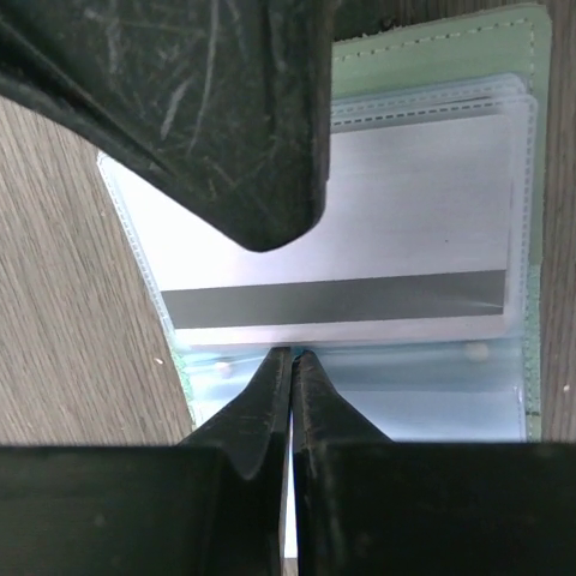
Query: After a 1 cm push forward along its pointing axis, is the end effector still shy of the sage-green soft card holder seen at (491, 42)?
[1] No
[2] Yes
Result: [2]
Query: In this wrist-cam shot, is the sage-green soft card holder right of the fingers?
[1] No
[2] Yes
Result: [2]
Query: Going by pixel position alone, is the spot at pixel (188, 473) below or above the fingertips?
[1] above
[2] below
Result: [2]
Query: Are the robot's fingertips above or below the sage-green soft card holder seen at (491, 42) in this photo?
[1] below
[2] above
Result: [1]
